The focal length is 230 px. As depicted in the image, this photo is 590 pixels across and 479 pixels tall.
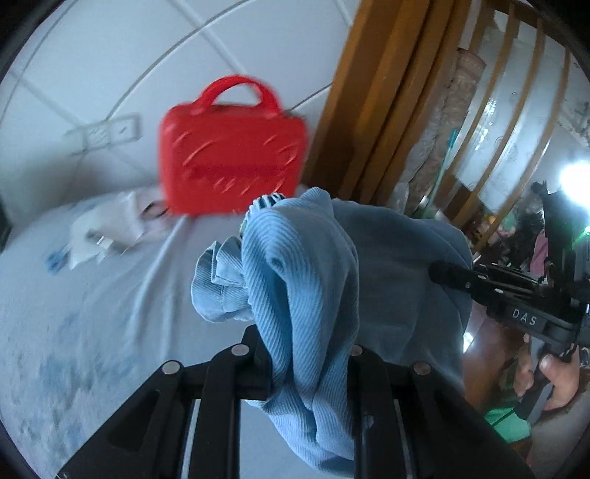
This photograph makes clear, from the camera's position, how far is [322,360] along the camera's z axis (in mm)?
71

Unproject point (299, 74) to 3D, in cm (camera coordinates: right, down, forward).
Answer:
(1.3, -54.4, 55.8)

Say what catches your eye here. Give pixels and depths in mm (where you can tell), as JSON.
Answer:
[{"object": "light blue ribbed garment", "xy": [306, 280], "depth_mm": 66}, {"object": "handle", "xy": [270, 102]}, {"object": "pale blue bed", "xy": [74, 324]}]

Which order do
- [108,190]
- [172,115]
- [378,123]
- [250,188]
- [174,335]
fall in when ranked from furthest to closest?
[378,123], [108,190], [250,188], [174,335], [172,115]

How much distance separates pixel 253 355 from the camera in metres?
0.08

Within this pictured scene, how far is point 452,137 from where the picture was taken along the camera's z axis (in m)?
0.98

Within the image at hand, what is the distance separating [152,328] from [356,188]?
0.87m

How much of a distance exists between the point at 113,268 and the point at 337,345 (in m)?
0.51

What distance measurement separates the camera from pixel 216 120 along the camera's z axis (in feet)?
1.06

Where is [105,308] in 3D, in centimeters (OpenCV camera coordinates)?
(-36.8, 11.3, 31.9)

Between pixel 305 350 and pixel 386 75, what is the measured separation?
2.589 feet

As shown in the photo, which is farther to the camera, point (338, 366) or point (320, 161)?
point (320, 161)

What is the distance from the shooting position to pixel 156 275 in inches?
15.99

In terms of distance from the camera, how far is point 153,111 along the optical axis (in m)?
0.46

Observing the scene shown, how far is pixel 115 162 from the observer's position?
1.597ft

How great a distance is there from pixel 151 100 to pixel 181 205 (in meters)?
0.36

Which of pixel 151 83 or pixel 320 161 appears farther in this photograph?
pixel 320 161

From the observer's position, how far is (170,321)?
357 mm
